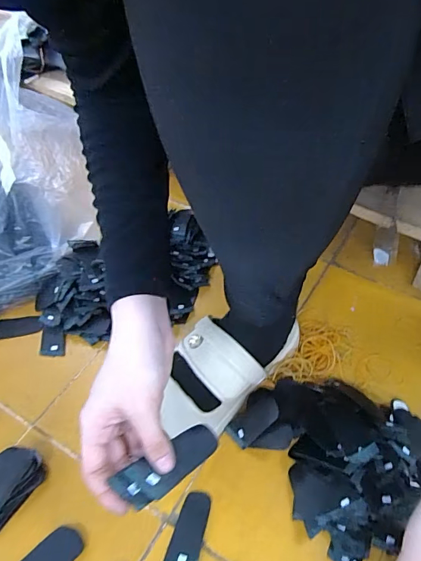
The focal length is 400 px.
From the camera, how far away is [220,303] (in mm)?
578

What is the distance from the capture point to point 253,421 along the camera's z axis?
43.3cm

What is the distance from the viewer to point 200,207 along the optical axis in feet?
0.991

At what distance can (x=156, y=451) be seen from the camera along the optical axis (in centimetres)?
30.4

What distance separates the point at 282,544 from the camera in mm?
366

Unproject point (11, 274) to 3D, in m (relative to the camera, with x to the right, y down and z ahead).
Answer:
(-0.265, -0.004, 0.571)

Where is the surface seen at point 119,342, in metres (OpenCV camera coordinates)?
(-0.070, 0.050, 0.317)

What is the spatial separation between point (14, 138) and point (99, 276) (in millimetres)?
199

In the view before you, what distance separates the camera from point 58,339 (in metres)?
0.546

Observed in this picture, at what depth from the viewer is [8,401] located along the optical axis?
0.505 m

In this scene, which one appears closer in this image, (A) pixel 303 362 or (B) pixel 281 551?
(B) pixel 281 551

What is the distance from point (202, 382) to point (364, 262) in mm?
317

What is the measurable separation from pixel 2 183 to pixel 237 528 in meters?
0.506

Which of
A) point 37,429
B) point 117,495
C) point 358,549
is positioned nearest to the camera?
point 117,495

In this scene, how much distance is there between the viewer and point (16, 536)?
0.406m

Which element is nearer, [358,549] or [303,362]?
[358,549]

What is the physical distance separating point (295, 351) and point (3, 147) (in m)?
0.457

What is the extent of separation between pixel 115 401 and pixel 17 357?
299 millimetres

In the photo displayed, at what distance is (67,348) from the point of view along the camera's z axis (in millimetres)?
544

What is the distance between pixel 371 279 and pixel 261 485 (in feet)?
1.062

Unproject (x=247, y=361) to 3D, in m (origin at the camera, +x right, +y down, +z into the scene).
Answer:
(0.039, 0.085, 0.401)

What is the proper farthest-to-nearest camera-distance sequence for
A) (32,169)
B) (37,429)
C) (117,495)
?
(32,169) > (37,429) > (117,495)

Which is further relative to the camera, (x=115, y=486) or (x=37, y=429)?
(x=37, y=429)
